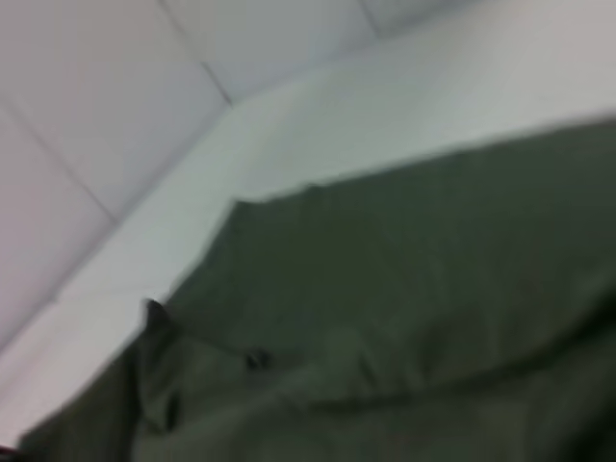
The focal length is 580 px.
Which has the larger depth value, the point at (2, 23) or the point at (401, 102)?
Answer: The point at (2, 23).
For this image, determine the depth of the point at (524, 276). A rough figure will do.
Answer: 387 mm.
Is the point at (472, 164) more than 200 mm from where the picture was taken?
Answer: Yes.
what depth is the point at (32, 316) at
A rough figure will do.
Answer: 933 mm.
